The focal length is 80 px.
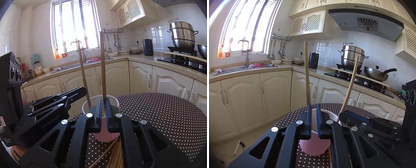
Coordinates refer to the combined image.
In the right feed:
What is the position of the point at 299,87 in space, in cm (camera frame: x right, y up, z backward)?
(-15.9, -1.0, -93.5)

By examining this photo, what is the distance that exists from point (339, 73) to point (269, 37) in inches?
49.30

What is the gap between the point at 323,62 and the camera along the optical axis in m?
1.350

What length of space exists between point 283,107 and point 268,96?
0.991 feet

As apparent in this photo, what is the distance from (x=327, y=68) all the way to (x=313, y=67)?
0.304 metres

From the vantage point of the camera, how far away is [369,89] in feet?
1.713

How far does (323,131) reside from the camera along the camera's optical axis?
2.72 inches

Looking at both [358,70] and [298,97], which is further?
[298,97]

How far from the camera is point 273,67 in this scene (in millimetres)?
770

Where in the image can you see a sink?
(244, 67)

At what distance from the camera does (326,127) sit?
7.5cm

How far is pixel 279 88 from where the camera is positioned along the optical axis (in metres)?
0.869

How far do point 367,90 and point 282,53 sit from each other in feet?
4.679

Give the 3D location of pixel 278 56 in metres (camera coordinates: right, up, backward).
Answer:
(-0.634, 0.539, -1.284)

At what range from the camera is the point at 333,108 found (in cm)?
38.6

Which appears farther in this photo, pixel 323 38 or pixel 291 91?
pixel 323 38

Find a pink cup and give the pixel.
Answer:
(315, 146)

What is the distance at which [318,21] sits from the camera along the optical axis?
34.62 inches

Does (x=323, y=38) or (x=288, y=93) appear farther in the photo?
(x=323, y=38)
